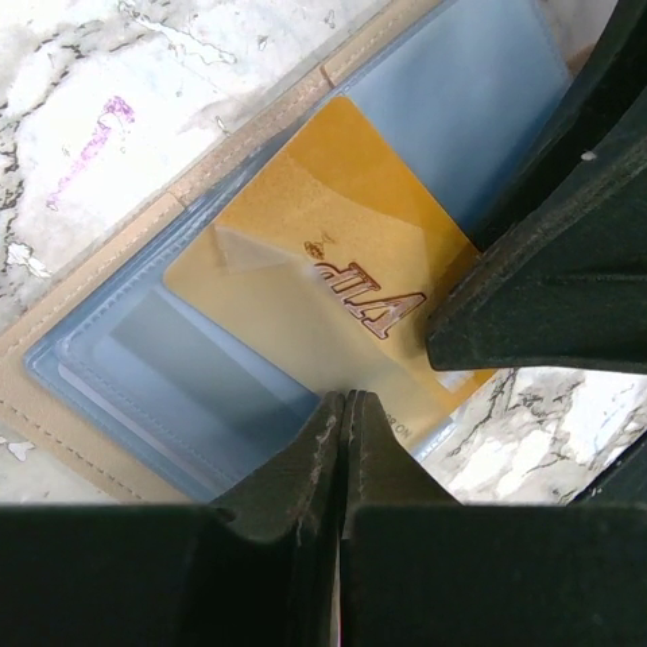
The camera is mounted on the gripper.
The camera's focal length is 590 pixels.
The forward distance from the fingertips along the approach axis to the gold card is 17 millimetres.
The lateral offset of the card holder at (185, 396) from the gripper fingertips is 38 millimetres to the left.
